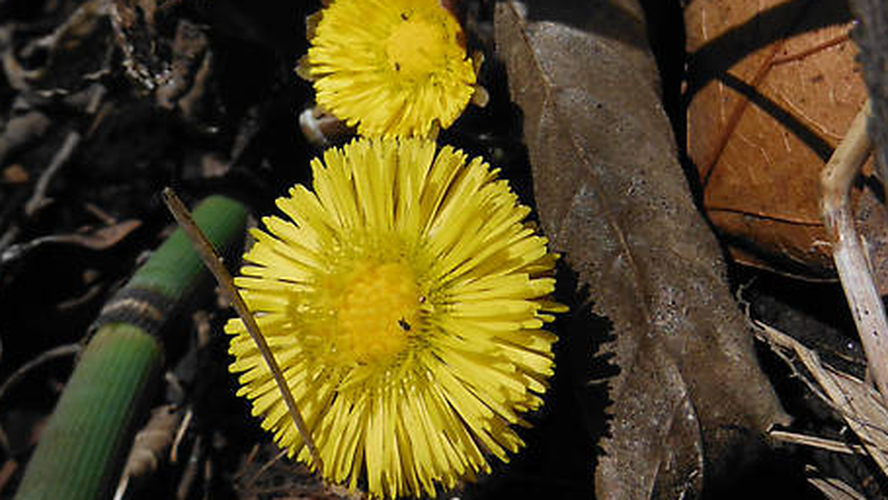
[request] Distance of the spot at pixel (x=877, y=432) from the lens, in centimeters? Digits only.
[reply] 10.0
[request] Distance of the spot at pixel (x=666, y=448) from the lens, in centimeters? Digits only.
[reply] 9.7
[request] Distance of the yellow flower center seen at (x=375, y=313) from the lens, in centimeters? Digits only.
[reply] 9.7
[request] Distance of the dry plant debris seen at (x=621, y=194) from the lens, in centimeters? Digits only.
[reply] 10.6
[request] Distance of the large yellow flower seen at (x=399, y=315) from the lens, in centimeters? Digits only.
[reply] 9.7
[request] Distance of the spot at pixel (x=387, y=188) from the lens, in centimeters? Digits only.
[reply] 10.1
